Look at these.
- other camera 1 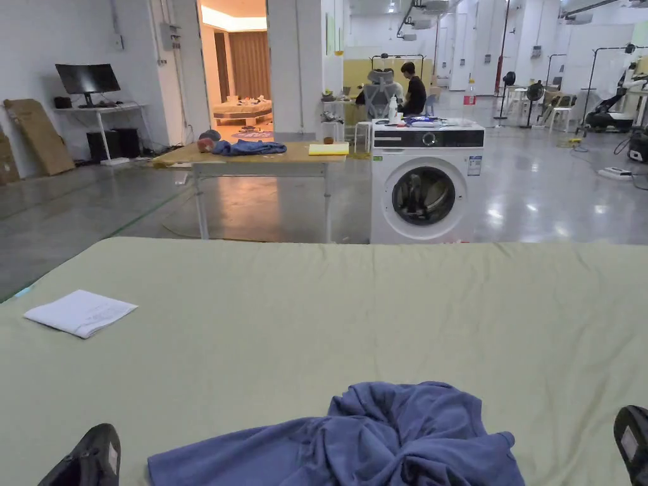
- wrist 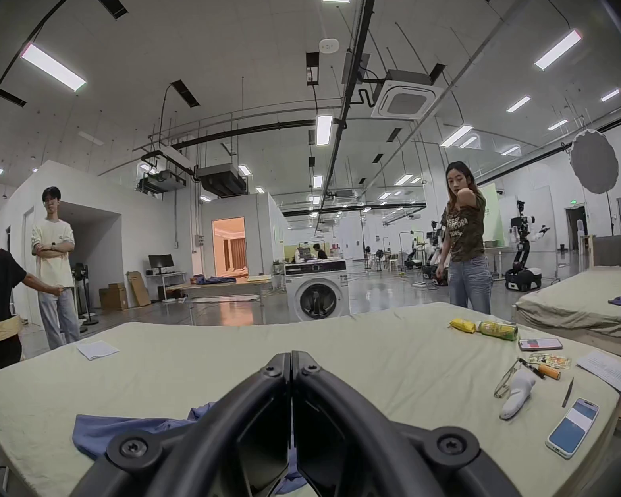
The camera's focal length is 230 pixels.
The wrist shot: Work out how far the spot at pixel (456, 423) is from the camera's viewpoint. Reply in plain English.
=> About 0.9 ft from the camera.
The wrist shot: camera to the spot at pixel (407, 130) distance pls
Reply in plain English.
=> 24.3 ft or so.
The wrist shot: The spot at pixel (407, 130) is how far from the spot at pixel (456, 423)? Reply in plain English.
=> About 30.4 ft.
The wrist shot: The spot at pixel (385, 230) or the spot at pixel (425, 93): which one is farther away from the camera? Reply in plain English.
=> The spot at pixel (385, 230) is further.
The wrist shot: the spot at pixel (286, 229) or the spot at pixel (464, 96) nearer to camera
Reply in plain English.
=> Going with the spot at pixel (464, 96).
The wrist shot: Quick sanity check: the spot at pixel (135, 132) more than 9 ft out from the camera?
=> Yes
